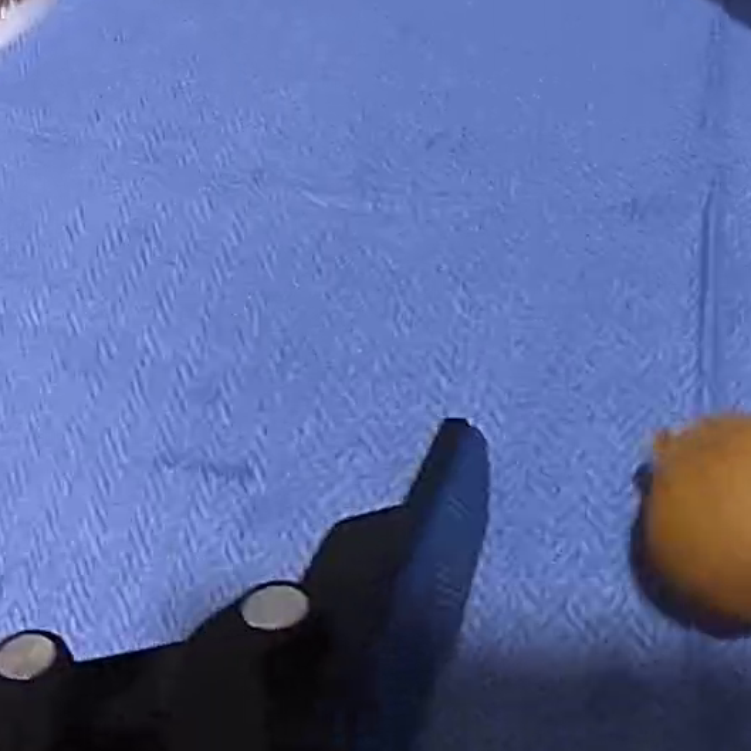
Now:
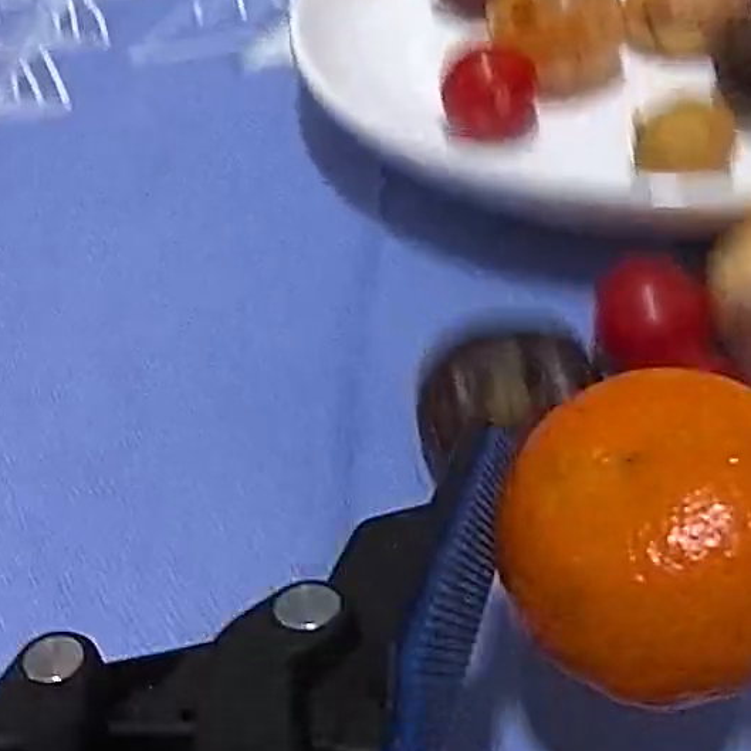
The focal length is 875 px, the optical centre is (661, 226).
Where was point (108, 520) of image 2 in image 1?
[334, 378]
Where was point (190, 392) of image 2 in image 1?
[464, 198]
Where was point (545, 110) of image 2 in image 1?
out of view
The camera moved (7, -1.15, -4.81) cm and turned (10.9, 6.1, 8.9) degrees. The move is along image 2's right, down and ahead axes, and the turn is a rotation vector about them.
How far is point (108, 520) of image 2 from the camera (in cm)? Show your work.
In image 1: (334, 378)
Lens distortion: too large to triangulate
Estimated depth ≈ 16.7 cm
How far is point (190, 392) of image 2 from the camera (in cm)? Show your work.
In image 1: (464, 198)
Lens distortion: too large to triangulate
Estimated depth ≈ 19.8 cm
